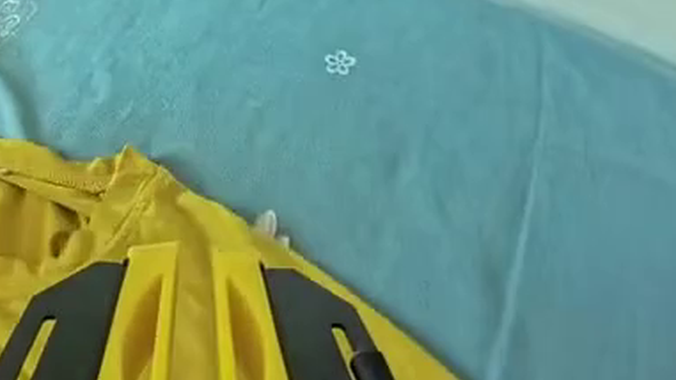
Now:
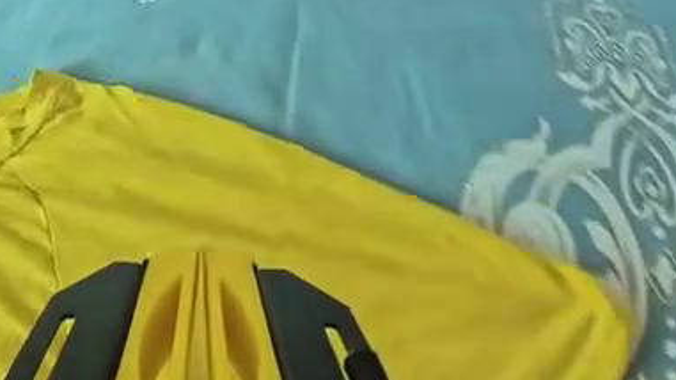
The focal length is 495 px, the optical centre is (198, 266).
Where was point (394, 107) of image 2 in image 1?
[615, 351]
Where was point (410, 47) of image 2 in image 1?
[642, 271]
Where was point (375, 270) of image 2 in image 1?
out of view
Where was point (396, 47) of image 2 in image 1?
[629, 266]
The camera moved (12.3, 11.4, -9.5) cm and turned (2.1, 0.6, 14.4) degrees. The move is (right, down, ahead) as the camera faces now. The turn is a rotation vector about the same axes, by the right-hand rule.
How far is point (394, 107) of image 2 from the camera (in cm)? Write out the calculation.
In image 1: (615, 351)
Lens distortion: too large to triangulate
Estimated depth ≈ 34.3 cm
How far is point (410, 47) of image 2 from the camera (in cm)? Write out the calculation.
In image 1: (642, 271)
Lens distortion: too large to triangulate
Estimated depth ≈ 35.8 cm
